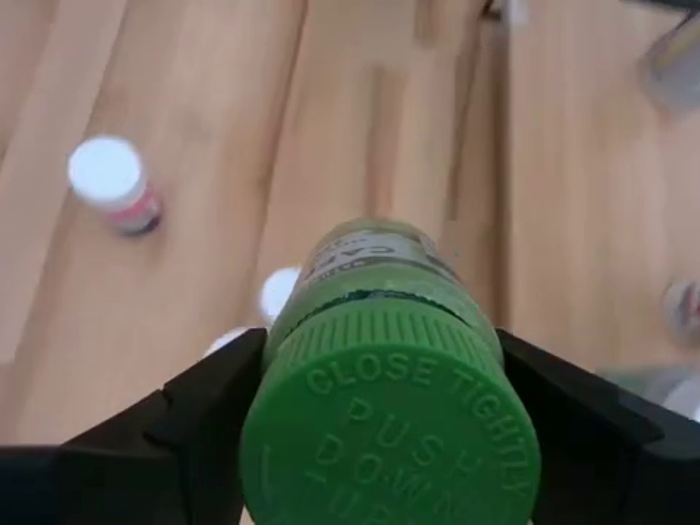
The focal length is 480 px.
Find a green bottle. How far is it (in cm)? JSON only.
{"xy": [388, 436], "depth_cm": 6.5}
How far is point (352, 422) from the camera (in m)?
0.064
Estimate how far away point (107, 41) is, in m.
0.360
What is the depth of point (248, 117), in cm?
36.6
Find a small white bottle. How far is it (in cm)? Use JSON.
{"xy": [113, 188], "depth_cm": 26.0}
